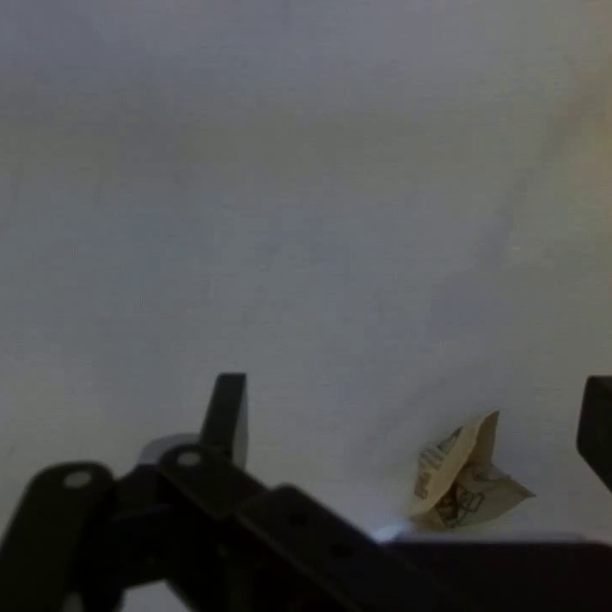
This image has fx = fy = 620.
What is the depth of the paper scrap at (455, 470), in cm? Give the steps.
Physical size: about 3.2 cm
Edges: (442, 438), (479, 524)
Size in the image = sqrt((479 - 442)^2 + (524 - 438)^2) = 94 px
Distance = focal length * physical size / size in the image = 620 * 3.2 / 94 = 21.1 cm
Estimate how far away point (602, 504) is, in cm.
25.5
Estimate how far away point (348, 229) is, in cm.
19.7
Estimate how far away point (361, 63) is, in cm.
18.3
